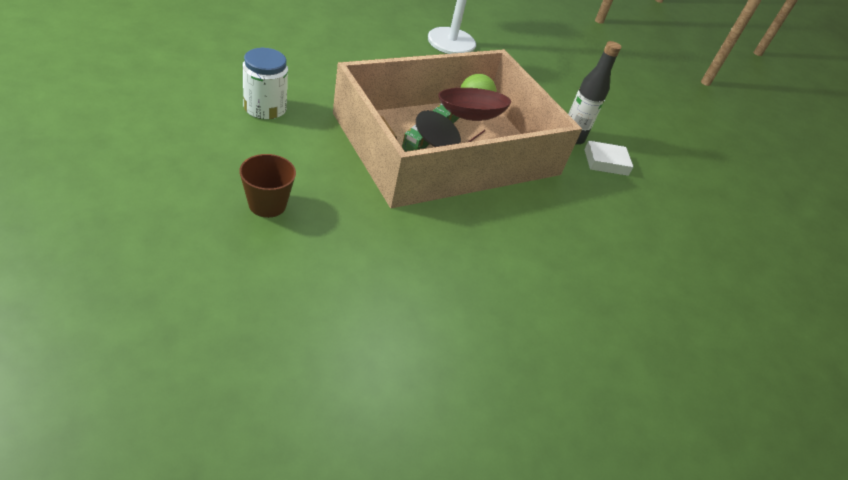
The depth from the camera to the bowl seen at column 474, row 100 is 1.25 metres.
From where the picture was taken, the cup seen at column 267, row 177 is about 1.05 metres away.
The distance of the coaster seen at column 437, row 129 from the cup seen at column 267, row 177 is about 0.36 metres.
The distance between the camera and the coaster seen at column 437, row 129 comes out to 1.22 metres.
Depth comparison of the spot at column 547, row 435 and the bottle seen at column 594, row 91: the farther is the bottle seen at column 594, row 91.
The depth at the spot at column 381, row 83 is 1.26 metres.
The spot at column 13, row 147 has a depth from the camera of 1.03 metres.
